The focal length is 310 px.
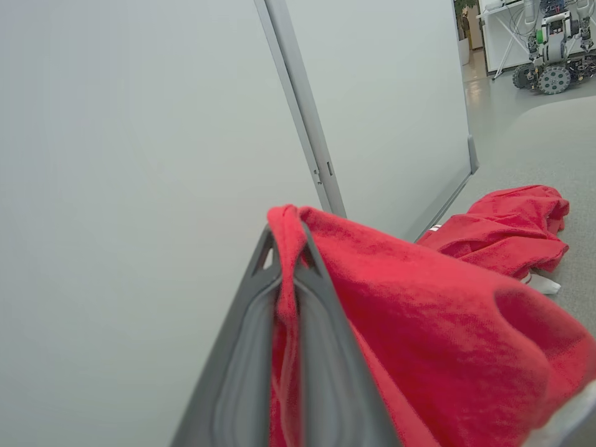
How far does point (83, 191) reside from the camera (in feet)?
1.220

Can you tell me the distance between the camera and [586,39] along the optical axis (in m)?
2.251

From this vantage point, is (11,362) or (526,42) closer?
(11,362)

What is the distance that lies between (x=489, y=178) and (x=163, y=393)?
793 mm

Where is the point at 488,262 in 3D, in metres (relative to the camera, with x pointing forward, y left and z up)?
(0.383, -0.234, -0.047)

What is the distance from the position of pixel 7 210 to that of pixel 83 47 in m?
0.221

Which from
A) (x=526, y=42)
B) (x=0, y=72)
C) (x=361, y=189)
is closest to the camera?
(x=0, y=72)

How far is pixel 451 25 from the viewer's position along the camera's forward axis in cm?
114.3

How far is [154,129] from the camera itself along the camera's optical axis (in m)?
0.429

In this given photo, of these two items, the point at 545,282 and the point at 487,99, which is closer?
the point at 545,282

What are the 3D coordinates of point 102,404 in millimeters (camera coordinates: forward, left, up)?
(416, 282, -264)

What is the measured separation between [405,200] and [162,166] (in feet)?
2.571

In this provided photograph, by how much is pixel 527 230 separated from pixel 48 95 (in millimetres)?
621

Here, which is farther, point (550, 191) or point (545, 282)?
point (550, 191)

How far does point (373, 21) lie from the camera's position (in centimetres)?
79.8

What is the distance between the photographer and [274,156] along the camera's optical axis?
0.609 m

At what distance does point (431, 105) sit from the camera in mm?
1078

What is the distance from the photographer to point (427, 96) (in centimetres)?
105.2

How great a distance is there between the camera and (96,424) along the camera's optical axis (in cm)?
41.1

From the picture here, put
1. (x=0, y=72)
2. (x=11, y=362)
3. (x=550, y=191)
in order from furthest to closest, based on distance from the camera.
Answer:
(x=550, y=191) → (x=11, y=362) → (x=0, y=72)

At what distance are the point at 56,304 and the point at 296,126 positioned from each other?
0.523 metres

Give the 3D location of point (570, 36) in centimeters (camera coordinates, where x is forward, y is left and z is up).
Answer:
(225.1, -207.0, 141.9)

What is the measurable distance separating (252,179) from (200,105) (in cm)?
16.3
